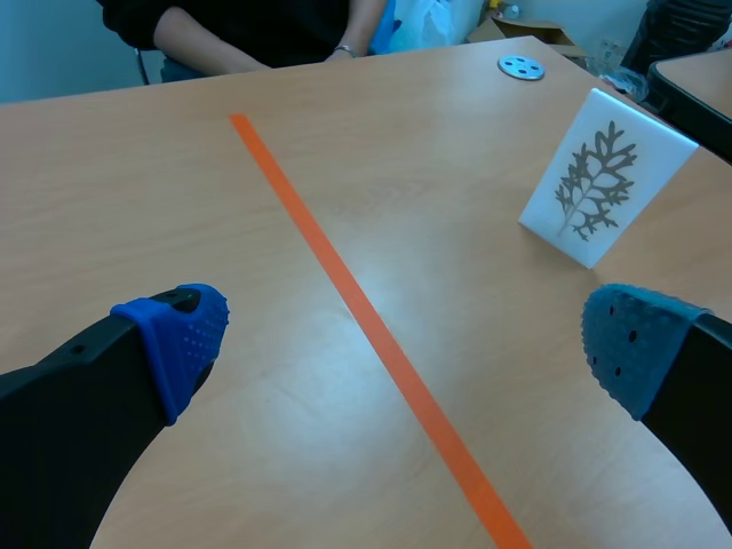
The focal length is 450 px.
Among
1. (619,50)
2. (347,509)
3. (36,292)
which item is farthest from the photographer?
(619,50)

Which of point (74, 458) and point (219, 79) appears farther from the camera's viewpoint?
point (219, 79)

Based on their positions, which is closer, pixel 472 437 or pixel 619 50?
pixel 472 437

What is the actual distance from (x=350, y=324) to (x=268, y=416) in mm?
101

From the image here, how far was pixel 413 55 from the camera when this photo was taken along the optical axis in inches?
27.99

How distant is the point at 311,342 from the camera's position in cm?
36.1

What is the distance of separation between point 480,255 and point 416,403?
0.586 feet

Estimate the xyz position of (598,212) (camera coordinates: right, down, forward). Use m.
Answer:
(0.216, -0.068, 0.423)

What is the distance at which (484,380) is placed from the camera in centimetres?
36.2

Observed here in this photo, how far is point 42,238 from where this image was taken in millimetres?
387

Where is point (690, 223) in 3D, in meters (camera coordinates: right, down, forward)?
(0.385, -0.072, 0.535)

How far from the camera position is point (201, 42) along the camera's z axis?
29.72 inches

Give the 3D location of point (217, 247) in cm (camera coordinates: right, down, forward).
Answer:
(-13.9, -3.3, 40.9)

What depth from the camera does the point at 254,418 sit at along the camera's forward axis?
1.039ft

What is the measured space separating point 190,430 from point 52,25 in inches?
35.22

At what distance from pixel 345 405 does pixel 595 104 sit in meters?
0.32

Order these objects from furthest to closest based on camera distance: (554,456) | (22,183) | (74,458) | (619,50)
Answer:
(619,50)
(22,183)
(554,456)
(74,458)

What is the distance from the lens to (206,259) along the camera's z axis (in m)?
0.40

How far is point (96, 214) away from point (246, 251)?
0.14 metres

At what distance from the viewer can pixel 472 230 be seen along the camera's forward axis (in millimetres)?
471

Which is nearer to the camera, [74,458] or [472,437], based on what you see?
[74,458]

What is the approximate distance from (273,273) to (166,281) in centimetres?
8.9

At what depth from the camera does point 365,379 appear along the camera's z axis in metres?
0.35
